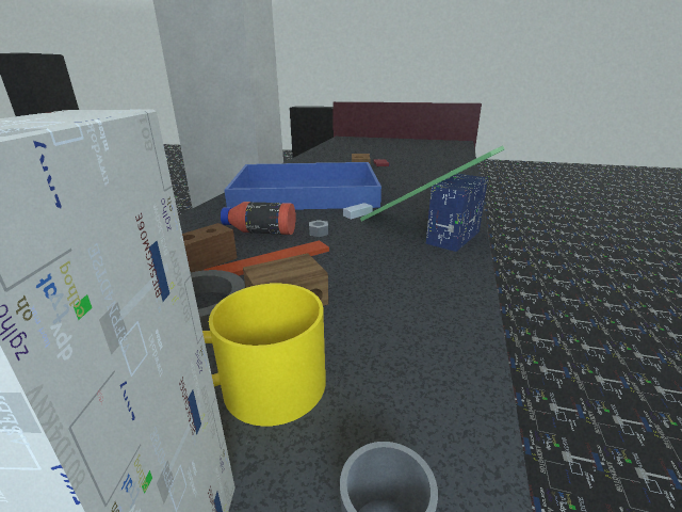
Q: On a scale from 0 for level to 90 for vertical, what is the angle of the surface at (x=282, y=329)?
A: 90 deg
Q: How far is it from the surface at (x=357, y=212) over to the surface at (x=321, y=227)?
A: 11.1 centimeters
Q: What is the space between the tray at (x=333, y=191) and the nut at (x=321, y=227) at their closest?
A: 11.0 centimeters
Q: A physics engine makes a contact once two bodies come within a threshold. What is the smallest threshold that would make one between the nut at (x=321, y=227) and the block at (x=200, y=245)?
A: 13.3 centimeters
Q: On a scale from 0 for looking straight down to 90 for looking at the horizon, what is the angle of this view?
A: 64 deg
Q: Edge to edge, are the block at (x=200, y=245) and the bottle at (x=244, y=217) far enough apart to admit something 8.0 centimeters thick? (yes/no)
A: no
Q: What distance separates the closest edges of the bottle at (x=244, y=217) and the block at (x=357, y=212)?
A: 10.2 centimeters
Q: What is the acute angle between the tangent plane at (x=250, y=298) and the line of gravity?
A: 0 deg
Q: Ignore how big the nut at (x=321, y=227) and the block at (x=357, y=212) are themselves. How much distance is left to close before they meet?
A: 6.8 centimeters
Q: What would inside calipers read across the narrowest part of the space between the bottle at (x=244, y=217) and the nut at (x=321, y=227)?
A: 2.7 centimeters
